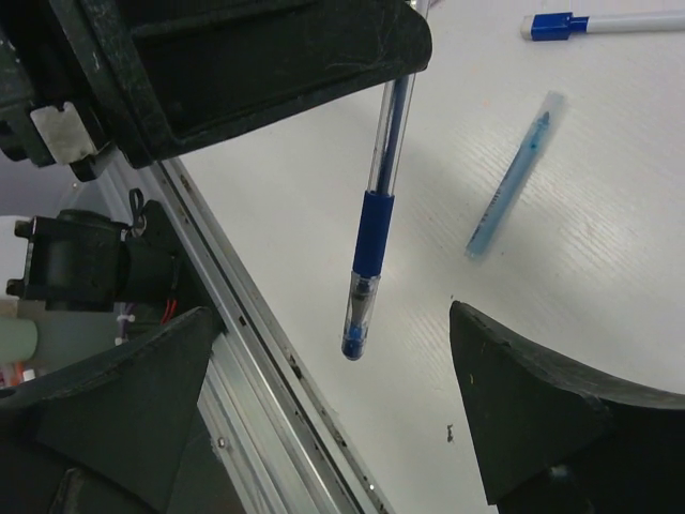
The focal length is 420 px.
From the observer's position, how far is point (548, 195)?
26.4 centimetres

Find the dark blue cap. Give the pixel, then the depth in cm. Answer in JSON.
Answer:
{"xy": [551, 24], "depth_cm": 26.8}

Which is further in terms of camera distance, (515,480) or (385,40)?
(385,40)

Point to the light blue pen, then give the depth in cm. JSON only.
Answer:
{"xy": [514, 177], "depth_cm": 27.5}

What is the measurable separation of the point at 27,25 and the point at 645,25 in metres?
0.303

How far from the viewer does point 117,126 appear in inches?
3.36

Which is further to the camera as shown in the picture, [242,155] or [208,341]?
[242,155]

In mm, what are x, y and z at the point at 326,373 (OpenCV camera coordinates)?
(-14, 91, 339)

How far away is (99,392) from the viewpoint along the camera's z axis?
0.263 ft

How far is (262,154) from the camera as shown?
416 millimetres

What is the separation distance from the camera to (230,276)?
1.364ft

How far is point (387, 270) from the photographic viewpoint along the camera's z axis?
322 mm

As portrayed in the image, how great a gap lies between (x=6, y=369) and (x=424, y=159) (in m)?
0.685

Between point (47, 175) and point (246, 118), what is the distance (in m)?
0.676

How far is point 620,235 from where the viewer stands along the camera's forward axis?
240mm

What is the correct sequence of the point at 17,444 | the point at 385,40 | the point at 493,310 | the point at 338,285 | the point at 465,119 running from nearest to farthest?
the point at 17,444, the point at 385,40, the point at 493,310, the point at 465,119, the point at 338,285

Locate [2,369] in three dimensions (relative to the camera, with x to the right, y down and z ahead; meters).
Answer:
(-0.507, 0.163, 0.619)

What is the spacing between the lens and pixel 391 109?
0.431 ft

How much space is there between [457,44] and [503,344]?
0.936ft
